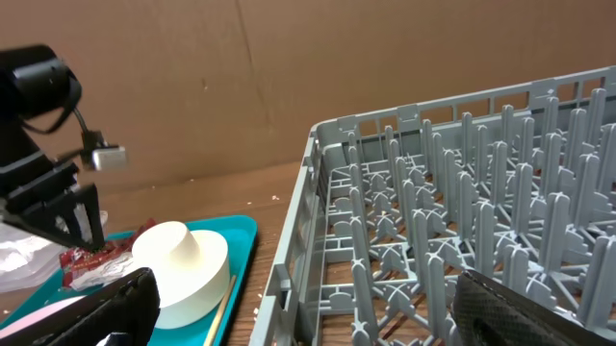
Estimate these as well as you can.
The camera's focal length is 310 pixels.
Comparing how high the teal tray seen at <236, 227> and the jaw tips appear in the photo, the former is higher.
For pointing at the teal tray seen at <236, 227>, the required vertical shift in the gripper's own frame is down.
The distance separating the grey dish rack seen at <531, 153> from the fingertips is 0.44 metres.
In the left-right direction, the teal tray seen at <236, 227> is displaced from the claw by 0.11 metres left.
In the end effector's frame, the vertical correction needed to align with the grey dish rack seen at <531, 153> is 0.08 metres down.
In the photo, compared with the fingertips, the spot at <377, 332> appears lower.
